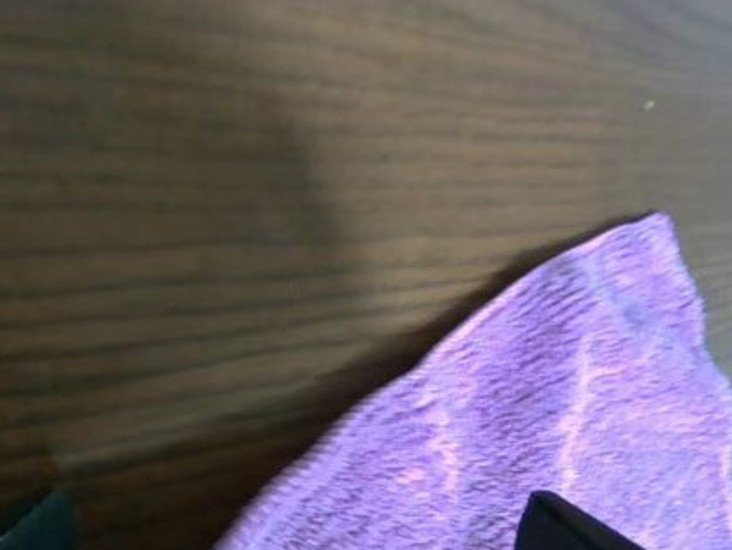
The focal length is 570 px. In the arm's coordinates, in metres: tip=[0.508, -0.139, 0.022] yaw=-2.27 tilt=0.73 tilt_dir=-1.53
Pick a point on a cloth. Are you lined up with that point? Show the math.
Cloth: pixel (569, 398)
Going straight down, the gripper lands at: (212, 481)
Gap right in the picture ≈ 0.119 m
Gap up in the picture ≈ 0.011 m
Picture right, in the arm's axes = (cos(yaw), sin(yaw)) = (cos(-2.27), sin(-2.27)) = (-0.644, -0.765)
Picture up, in the arm's axes = (-sin(yaw), cos(yaw)) = (0.765, -0.644)
Move = gap right · picture right + gap up · picture up = 0.119 · (-0.644, -0.765) + 0.011 · (0.765, -0.644) = (-0.068, -0.098) m
Goal = tip + move = (0.508, -0.139) + (-0.068, -0.098) = (0.440, -0.237) m
Length of the move = √((-0.068)² + (-0.098)²) = 0.119 m
Lined up (within 0.02 m)? 0.119 ≥ 0.02, so no
